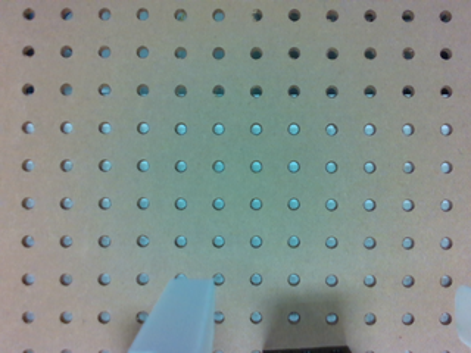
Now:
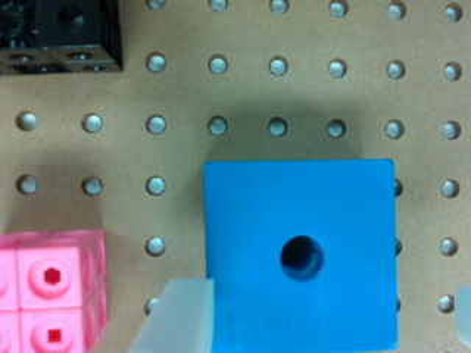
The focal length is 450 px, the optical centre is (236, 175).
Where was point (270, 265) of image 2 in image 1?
out of view
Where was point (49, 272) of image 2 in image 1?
out of view
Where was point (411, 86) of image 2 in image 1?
out of view
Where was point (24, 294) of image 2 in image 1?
out of view
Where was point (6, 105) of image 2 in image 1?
out of view
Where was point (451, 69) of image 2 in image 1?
out of view
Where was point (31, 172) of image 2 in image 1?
out of view
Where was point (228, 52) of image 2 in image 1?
out of view
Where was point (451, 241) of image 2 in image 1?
out of view
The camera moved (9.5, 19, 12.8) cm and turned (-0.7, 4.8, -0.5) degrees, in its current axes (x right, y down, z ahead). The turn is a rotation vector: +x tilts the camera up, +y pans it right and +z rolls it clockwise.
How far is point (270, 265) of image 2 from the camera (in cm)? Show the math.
Same point in image 1: out of view, so can't triangulate
Depth by eye ≈ 15.9 cm
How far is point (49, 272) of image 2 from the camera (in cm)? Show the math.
Same point in image 1: out of view, so can't triangulate
Depth by eye ≈ 15.0 cm
